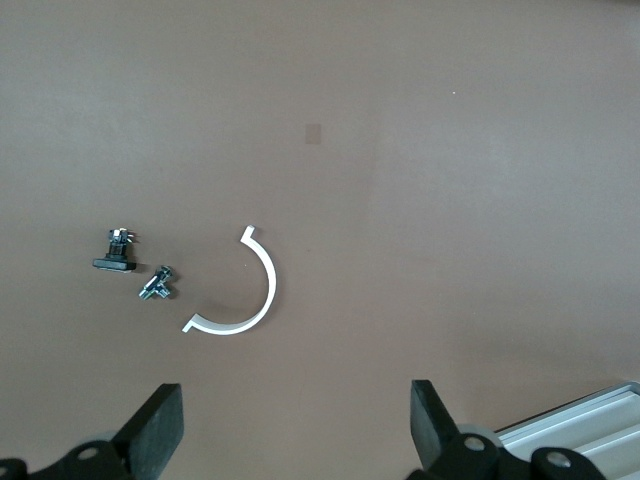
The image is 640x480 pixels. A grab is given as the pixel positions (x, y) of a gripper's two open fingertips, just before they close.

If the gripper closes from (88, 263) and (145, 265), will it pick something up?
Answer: Yes

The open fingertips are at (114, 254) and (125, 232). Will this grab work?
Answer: No

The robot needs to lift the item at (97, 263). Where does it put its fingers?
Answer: [[122, 223], [122, 274]]

